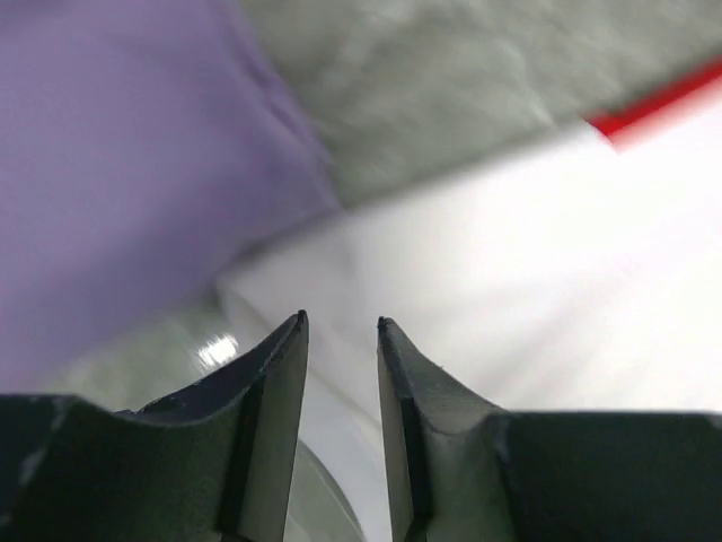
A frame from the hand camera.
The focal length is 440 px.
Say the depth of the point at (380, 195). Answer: Maybe 6.7 inches.
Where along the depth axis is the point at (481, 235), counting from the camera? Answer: I'd estimate 7.4 inches.
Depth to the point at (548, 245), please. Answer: Estimated at 7.8 inches.
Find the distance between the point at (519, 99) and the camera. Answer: The depth is 6.9 inches.
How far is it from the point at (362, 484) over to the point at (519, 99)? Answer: Around 7.2 inches, point to point.
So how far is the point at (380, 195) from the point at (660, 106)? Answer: Estimated: 5.2 inches.
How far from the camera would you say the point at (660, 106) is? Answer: Estimated at 7.6 inches.
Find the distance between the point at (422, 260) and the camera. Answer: Approximately 7.2 inches.
